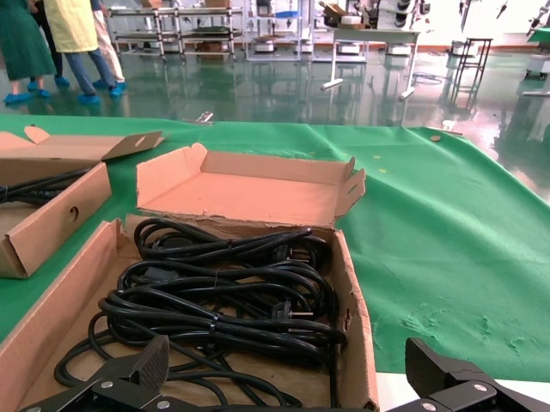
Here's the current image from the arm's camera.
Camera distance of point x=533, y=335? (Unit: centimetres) 27.9 centimeters
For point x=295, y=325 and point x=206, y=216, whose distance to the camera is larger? Point x=206, y=216
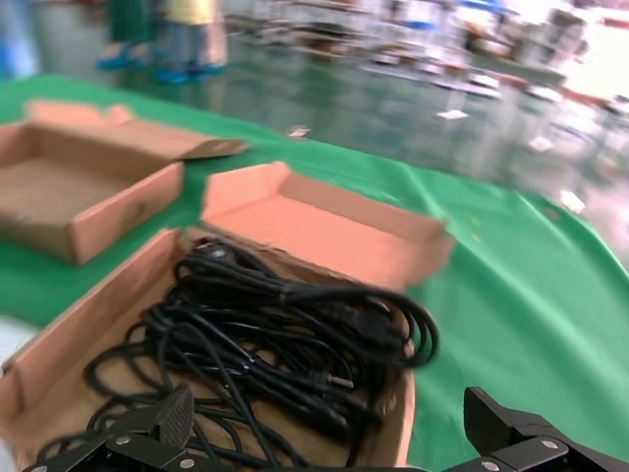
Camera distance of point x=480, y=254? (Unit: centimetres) 49.5 centimeters
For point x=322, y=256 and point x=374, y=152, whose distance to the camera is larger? Point x=374, y=152
